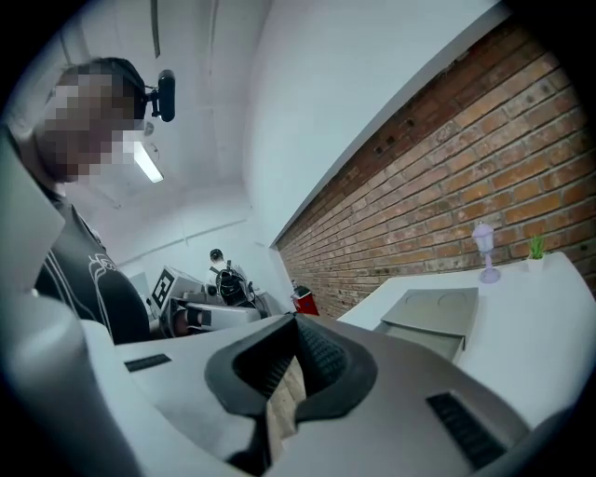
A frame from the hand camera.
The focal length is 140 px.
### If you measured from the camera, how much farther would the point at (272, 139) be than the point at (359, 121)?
The gap is 0.66 m.

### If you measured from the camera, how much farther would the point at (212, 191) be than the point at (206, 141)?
The gap is 0.86 m.

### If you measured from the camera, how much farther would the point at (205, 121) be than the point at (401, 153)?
The gap is 0.86 m.

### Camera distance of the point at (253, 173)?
Somewhere near 1.92 m.

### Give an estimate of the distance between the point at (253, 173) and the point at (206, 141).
Straight line: 0.90 m.

